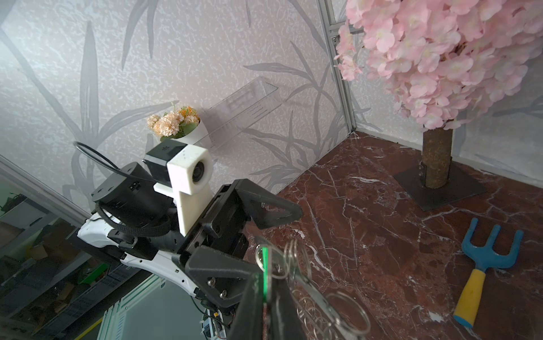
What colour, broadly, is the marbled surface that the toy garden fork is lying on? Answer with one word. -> Brown
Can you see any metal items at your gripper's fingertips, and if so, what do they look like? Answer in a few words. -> Yes, shiny silver metal pieces
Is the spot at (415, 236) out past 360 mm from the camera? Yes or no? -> yes
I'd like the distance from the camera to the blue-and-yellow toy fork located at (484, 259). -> That's 380 mm.
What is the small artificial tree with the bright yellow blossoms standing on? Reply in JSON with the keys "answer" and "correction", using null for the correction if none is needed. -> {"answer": "a dark, flat base", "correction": "the tree's blossoms are pink, not yellow"}
